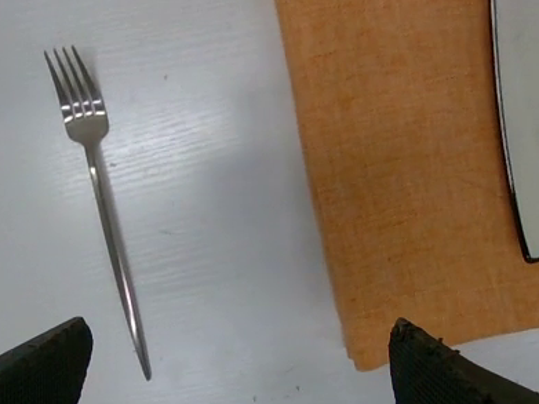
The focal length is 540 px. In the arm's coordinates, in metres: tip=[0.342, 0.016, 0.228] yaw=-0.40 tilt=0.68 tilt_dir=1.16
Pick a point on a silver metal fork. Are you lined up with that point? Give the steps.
Silver metal fork: pixel (82, 102)
Spot straight below the gripper: (247, 227)
Error right in the picture ≈ -0.104 m
Error up in the picture ≈ 0.079 m
Picture right, in the arm's axes = (cos(yaw), sin(yaw)) = (cos(-0.40), sin(-0.40)) = (0.921, -0.389)
Picture up, in the arm's axes = (-sin(yaw), cos(yaw)) = (0.389, 0.921)
Move = error right * picture right + error up * picture up = -0.104 * (0.921, -0.389) + 0.079 * (0.389, 0.921) = (-0.065, 0.113) m
Target = tip + move = (0.342, 0.016) + (-0.065, 0.113) = (0.277, 0.129) m
Distance to move = sqrt((-0.065)^2 + 0.113^2) = 0.130 m
Lined up (within 0.02 m)? 0.130 >= 0.02, so no
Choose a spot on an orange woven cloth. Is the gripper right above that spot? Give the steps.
Orange woven cloth: pixel (385, 14)
Spot straight below the gripper: (247, 227)
Error right in the picture ≈ 0.081 m
Error up in the picture ≈ 0.130 m
Picture right, in the arm's axes = (cos(yaw), sin(yaw)) = (cos(-0.40), sin(-0.40)) = (0.921, -0.389)
Picture up, in the arm's axes = (-sin(yaw), cos(yaw)) = (0.389, 0.921)
Move = error right * picture right + error up * picture up = 0.081 * (0.921, -0.389) + 0.130 * (0.389, 0.921) = (0.125, 0.088) m
Target = tip + move = (0.342, 0.016) + (0.125, 0.088) = (0.467, 0.104) m
Distance to move = sqrt(0.125^2 + 0.088^2) = 0.153 m
Lined up (within 0.02 m)? 0.153 >= 0.02, so no
